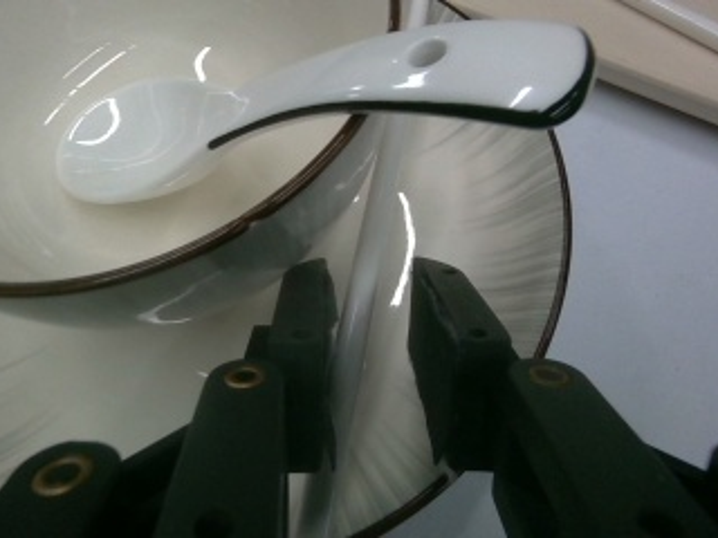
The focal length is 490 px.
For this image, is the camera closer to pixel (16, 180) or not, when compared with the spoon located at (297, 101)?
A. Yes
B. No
B
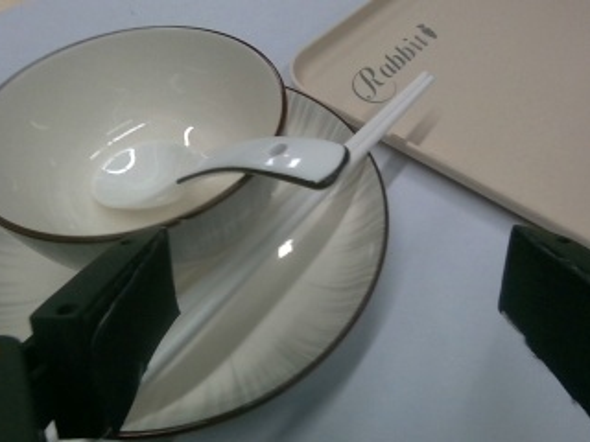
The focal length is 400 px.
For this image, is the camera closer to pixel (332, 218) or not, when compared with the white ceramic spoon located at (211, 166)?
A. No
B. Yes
A
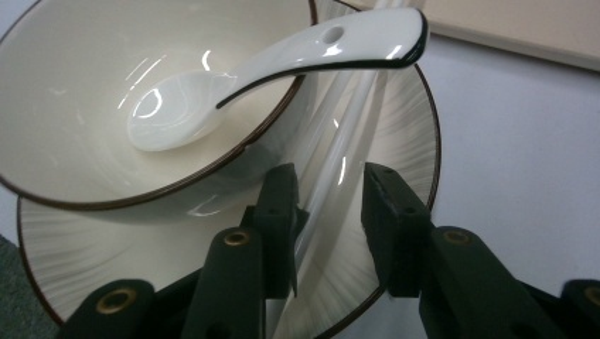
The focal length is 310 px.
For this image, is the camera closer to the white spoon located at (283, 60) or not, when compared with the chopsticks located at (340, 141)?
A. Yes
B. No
A
